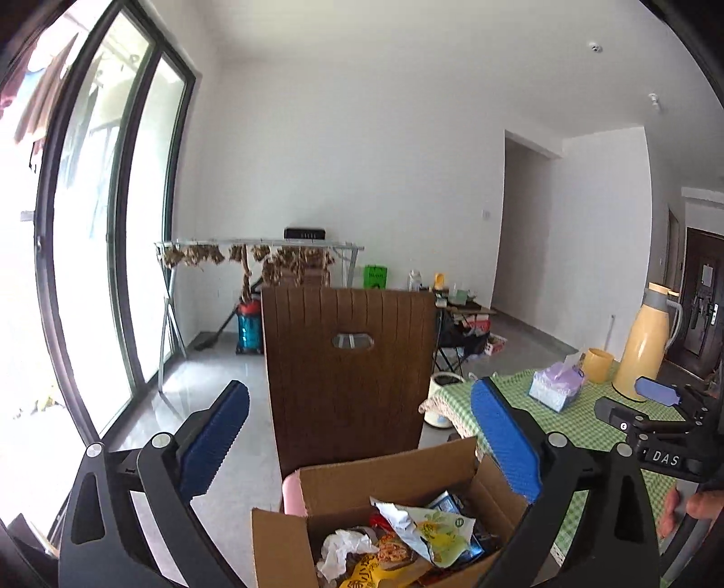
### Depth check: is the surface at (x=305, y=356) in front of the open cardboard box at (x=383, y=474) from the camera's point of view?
No

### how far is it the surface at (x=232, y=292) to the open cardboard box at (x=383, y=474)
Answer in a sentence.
A string stretched from the surface at (x=232, y=292) to the open cardboard box at (x=383, y=474) would measure 2.376 m.

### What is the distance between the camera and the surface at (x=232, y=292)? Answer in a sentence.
Seen from the camera, the surface at (x=232, y=292) lies at a depth of 2.371 m.

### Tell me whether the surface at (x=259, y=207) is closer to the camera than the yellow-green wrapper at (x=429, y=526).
No

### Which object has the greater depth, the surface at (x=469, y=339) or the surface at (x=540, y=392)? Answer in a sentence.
In terms of distance to the camera, between the surface at (x=469, y=339) and the surface at (x=540, y=392) the larger belongs to the surface at (x=469, y=339).

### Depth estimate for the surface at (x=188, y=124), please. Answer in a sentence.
From where the picture was taken, the surface at (x=188, y=124) is about 1.511 m away.

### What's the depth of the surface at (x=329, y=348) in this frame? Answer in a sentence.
In camera coordinates, the surface at (x=329, y=348) has a depth of 0.580 m.

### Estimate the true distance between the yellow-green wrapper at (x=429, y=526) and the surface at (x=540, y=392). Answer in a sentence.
Between the yellow-green wrapper at (x=429, y=526) and the surface at (x=540, y=392), the distance is 0.371 m.

